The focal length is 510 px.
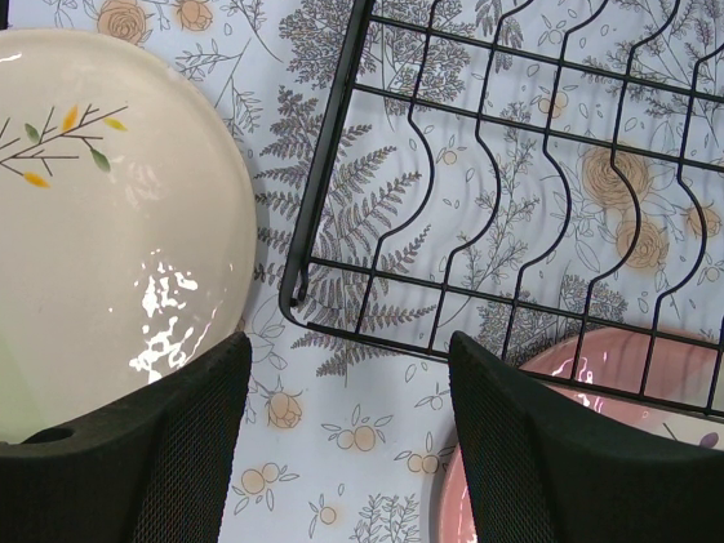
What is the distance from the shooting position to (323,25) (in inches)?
11.08

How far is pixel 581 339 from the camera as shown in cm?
25.5

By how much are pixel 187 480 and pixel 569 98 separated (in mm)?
279

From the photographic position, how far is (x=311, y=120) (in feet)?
0.905

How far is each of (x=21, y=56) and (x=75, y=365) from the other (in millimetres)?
161

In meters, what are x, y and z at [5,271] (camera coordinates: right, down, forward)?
(-0.180, 0.000, 0.250)

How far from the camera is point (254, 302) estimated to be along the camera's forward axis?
0.868ft

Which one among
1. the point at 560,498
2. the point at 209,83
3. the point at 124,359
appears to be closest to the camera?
the point at 560,498

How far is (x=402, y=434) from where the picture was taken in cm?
26.3

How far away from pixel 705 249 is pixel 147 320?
0.991 feet

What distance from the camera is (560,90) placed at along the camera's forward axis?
11.26 inches

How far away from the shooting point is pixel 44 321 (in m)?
0.250

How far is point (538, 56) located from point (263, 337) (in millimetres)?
215

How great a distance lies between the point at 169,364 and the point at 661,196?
0.280m

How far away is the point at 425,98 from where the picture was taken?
0.281 meters

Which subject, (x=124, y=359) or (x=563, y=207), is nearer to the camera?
(x=124, y=359)

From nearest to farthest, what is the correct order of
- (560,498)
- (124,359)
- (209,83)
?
1. (560,498)
2. (124,359)
3. (209,83)

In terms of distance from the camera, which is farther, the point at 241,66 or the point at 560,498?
the point at 241,66

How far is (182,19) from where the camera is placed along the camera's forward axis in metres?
0.277

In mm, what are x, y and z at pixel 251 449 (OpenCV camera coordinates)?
(-57, 91, 257)

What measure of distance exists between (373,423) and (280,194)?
0.428 feet

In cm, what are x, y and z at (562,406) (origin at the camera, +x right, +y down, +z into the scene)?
(3.6, 2.4, 9.0)

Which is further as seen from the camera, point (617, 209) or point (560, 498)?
point (617, 209)
